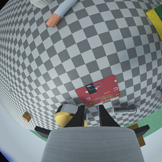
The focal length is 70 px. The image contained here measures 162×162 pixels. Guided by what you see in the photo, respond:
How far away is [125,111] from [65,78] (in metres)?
0.15

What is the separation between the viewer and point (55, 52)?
0.12m

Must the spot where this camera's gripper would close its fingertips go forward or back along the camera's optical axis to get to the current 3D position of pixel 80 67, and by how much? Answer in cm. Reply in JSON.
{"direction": "forward", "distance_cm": 3.6}

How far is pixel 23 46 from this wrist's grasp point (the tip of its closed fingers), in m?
0.20

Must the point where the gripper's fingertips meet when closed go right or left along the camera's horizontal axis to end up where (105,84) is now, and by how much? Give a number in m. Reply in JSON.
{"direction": "right", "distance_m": 0.033}

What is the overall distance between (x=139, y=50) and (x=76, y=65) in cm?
12.5

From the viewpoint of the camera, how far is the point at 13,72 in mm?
162

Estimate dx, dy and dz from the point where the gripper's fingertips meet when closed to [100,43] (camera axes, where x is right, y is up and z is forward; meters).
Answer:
(0.016, 0.097, 0.013)

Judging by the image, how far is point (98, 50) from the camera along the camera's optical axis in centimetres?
10.9

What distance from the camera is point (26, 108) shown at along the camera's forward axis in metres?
0.23

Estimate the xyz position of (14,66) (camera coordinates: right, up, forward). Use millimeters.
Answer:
(-209, 43, 152)

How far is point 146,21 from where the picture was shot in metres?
0.06

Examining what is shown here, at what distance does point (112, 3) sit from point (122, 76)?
144 millimetres

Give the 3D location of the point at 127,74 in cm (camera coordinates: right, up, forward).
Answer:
(8.9, 1.4, 11.6)

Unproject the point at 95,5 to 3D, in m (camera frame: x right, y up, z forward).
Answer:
(0.018, 0.131, 0.073)

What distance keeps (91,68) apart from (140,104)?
6.72 inches

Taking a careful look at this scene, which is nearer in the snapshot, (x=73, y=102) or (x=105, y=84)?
(x=105, y=84)

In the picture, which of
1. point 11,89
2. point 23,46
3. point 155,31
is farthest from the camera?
point 11,89

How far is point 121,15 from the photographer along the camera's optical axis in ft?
0.24

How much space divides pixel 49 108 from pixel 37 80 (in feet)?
0.29

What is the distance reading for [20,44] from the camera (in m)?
0.12

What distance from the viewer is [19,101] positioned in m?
0.22

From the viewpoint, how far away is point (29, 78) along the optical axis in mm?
158

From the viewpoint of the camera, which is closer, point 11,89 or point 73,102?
point 73,102

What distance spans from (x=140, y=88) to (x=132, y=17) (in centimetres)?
15.2

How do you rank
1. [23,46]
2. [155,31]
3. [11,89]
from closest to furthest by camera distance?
[155,31], [23,46], [11,89]
